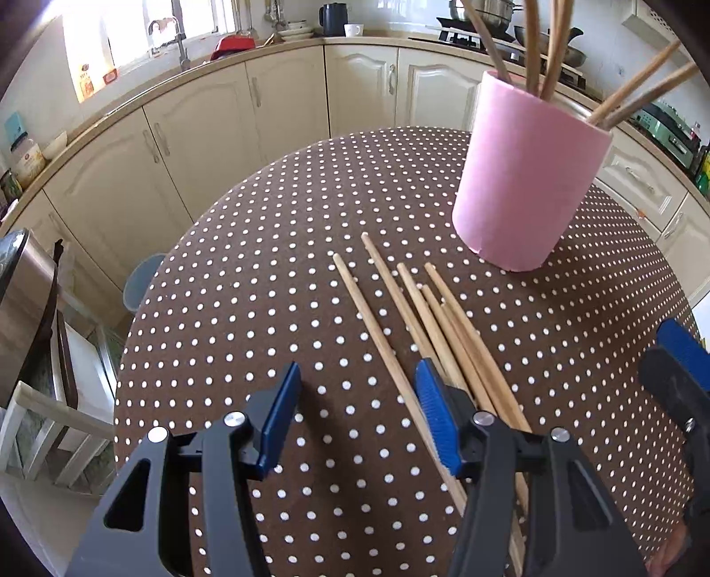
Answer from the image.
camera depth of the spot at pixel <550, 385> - 12 cm.
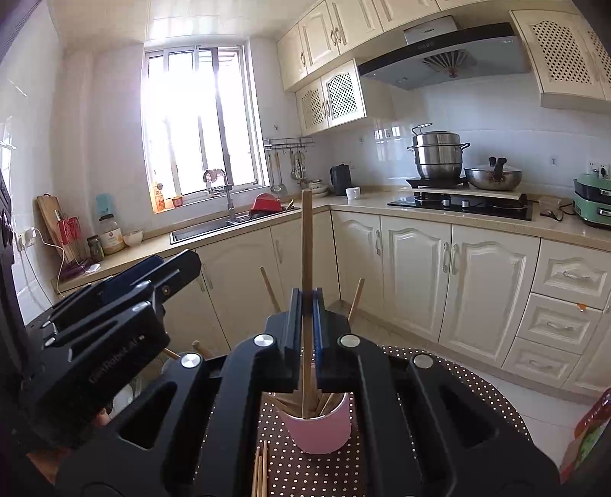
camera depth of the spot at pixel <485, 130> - 98 cm.
